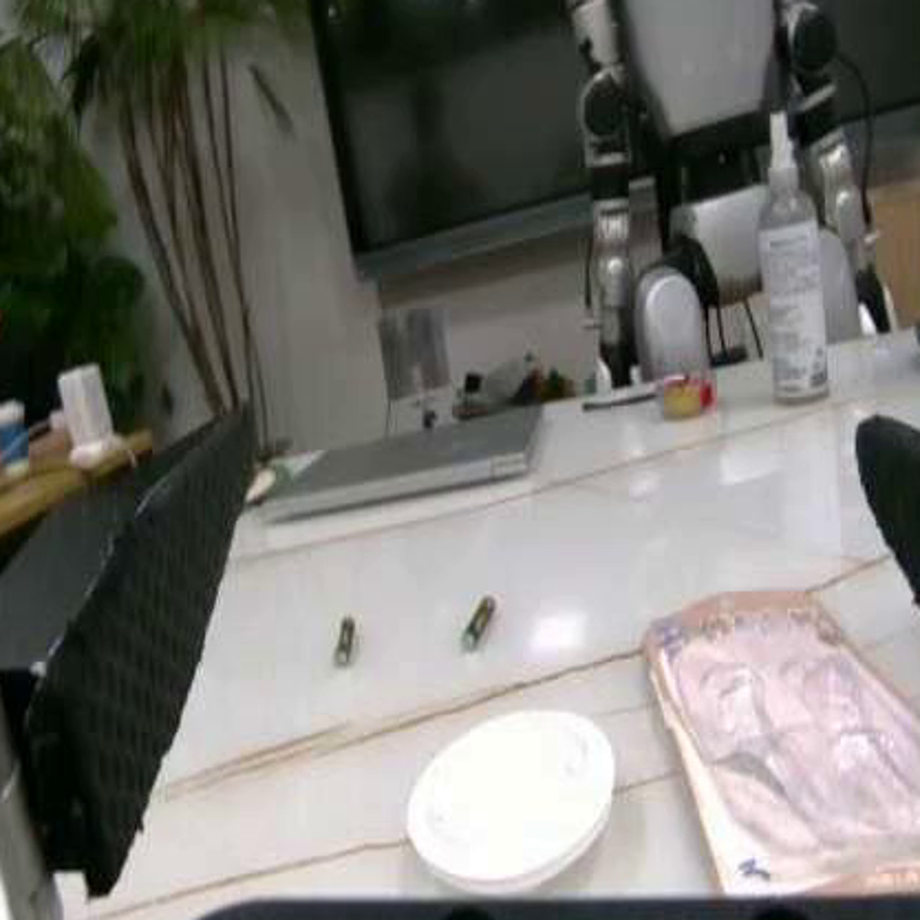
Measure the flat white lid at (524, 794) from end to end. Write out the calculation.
Real size ~ 9.6 cm
Endpoints: (423, 859), (608, 742)
Apparent size = sqrt((608 - 423)**2 + (859 - 742)**2) = 219 px
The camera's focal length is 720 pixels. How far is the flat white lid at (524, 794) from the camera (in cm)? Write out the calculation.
Distance = focal length * real size / apparent size = 720 * 9.6 / 219 = 31.6 cm
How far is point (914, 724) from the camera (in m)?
0.31
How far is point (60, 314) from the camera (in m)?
2.49
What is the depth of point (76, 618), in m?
0.07
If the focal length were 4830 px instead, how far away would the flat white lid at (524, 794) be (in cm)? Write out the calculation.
Distance = focal length * real size / apparent size = 4830 * 9.6 / 219 = 211.7 cm
